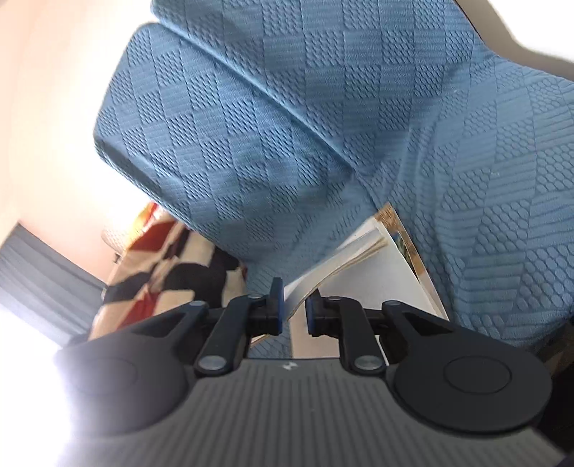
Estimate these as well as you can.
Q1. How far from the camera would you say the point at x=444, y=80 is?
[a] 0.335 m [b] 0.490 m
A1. a

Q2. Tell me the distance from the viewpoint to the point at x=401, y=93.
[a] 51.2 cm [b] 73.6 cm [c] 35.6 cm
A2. c

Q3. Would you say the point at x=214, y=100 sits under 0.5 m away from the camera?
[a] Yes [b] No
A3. a

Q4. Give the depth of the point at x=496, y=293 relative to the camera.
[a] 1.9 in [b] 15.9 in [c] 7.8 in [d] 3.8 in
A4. c

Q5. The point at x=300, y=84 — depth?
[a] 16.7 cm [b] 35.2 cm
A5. b

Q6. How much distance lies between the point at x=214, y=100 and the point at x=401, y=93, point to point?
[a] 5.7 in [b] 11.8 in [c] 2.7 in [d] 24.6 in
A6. b

